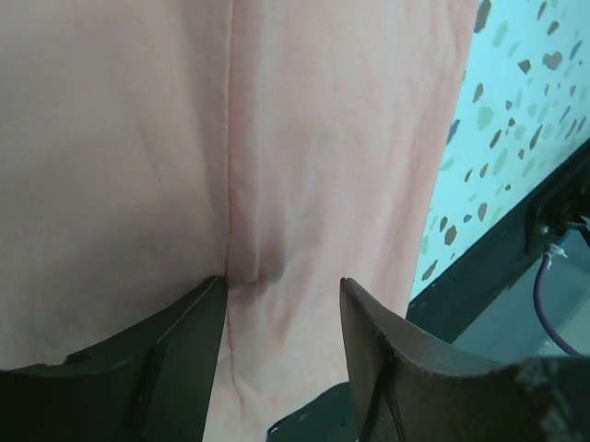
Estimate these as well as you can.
What is the depth value of the spot at x=304, y=86 in cm?
13.6
The spot at x=560, y=77 and the spot at x=340, y=416: distance in cm?
30.6
How much farther than the spot at x=54, y=329 is the spot at x=451, y=241 from the camera in cm?
15.6
Which would the camera see as farther away: the spot at x=560, y=77 or the spot at x=484, y=29?
spot at x=560, y=77
depth from camera for the spot at x=509, y=193
I need it in cm.
30.2
Along the viewing direction, how far away is the spot at x=340, y=416 in cm?
27.3
From the spot at x=304, y=86, how far is the spot at x=484, y=29 in cm?
12.0
